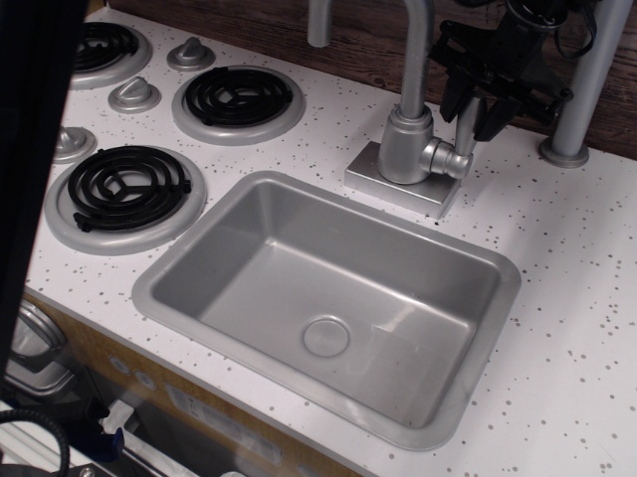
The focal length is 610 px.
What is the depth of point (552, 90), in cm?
40.9
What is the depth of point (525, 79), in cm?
41.0
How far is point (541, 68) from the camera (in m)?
0.42
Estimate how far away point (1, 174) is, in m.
0.14
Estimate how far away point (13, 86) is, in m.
0.13
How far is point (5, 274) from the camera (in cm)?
15.7
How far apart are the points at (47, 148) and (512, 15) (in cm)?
31.7
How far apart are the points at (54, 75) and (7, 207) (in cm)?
3.5
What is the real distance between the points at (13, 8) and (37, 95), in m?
0.02
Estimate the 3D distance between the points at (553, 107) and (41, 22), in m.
0.37
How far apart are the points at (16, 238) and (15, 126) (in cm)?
3.1
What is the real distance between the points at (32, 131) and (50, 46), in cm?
2.1
